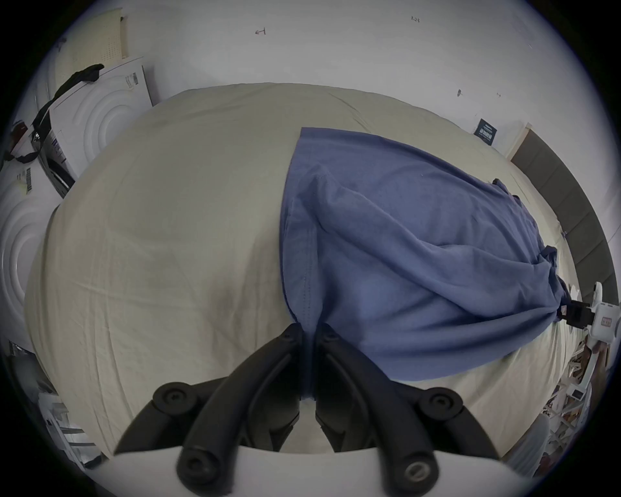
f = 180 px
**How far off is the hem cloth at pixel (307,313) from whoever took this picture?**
118 mm

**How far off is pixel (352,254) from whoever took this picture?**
145 mm

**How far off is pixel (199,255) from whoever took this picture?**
139 mm

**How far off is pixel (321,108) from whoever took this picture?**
333 mm

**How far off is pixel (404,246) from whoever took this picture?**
143 mm

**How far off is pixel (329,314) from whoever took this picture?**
122 mm

